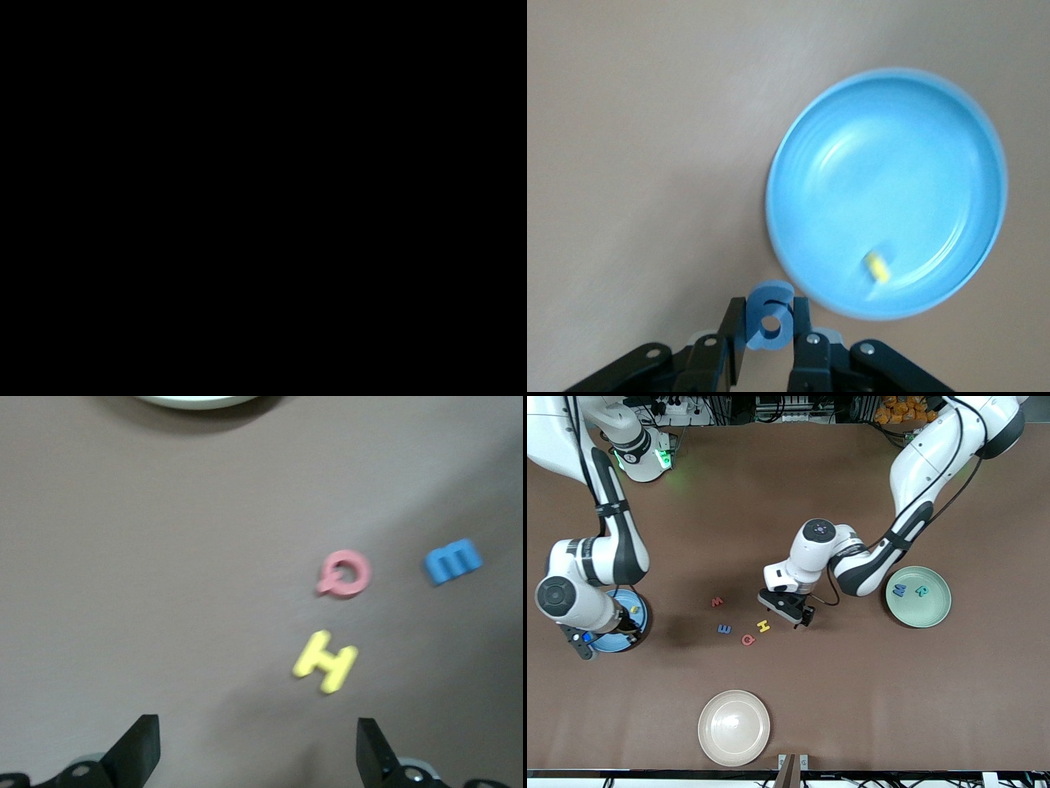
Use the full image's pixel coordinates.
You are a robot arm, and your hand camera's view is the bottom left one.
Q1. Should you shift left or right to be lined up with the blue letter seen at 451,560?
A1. right

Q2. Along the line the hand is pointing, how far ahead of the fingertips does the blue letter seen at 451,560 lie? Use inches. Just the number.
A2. 3.2

